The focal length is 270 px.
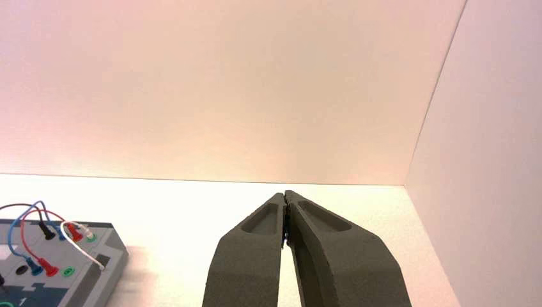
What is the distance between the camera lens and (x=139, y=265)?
1.571 ft

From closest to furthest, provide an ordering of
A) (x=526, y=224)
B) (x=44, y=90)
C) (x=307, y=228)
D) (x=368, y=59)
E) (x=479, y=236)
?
1. (x=307, y=228)
2. (x=526, y=224)
3. (x=479, y=236)
4. (x=368, y=59)
5. (x=44, y=90)

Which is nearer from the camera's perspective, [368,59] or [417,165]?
[368,59]

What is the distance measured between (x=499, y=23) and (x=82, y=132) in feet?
2.514

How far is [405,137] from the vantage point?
1.812 ft

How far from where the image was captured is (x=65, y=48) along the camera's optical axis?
0.490 m

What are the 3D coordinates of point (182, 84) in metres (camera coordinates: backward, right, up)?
(-0.514, -0.160, 0.133)

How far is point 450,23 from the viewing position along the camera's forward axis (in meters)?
0.434

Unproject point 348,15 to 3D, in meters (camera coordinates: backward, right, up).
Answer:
(-0.436, 0.131, 0.226)

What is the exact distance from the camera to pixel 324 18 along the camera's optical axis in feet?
1.439

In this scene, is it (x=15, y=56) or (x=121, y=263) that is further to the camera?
(x=15, y=56)

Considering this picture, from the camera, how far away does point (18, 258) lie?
0.397m

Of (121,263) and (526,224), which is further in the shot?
(121,263)

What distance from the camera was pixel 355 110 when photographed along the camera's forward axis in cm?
52.4

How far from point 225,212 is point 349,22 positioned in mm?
425

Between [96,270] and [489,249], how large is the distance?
0.561 meters

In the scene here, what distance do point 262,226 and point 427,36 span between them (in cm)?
49.6

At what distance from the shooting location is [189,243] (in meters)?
0.513

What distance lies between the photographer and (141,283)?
45.2 cm

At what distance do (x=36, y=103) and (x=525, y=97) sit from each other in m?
0.831

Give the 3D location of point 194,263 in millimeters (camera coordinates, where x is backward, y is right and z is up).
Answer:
(-479, -128, -193)

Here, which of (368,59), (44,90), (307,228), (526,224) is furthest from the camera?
(44,90)

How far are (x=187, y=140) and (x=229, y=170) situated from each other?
0.381ft
